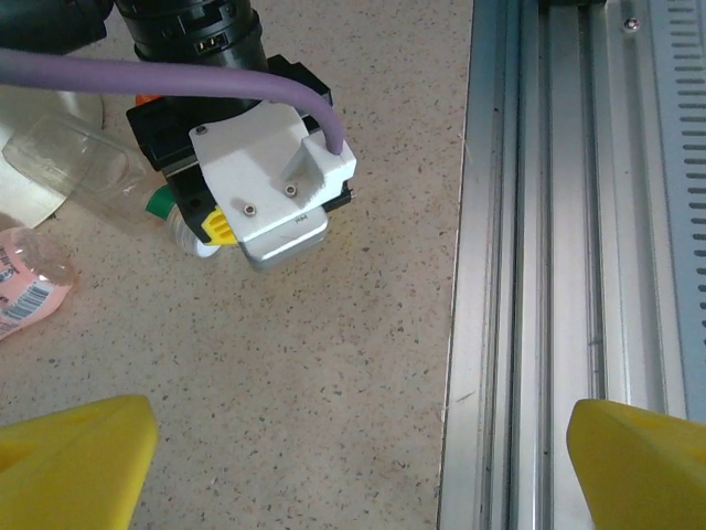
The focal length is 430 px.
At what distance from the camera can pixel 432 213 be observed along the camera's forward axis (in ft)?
1.007

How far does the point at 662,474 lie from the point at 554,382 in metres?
0.209

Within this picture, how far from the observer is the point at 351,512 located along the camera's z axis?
25.4 cm

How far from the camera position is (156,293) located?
33.0 cm

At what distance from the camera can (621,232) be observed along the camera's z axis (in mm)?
278

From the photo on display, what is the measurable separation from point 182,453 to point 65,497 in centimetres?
24.5

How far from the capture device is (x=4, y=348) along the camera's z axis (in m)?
0.340

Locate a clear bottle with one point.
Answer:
(77, 166)

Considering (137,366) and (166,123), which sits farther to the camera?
(137,366)

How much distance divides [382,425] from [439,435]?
35 mm

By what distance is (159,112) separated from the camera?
22.1cm

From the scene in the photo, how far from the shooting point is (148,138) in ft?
0.710

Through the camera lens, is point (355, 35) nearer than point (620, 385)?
No

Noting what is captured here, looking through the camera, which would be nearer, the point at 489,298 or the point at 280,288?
the point at 489,298

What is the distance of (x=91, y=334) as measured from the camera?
0.329 m

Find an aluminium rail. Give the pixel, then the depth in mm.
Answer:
[552,265], 279 mm

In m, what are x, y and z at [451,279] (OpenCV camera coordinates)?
(0.066, 0.010, 0.288)

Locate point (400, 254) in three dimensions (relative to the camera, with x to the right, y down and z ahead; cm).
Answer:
(3.4, -0.7, 30.1)

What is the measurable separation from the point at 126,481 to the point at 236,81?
9.9 cm
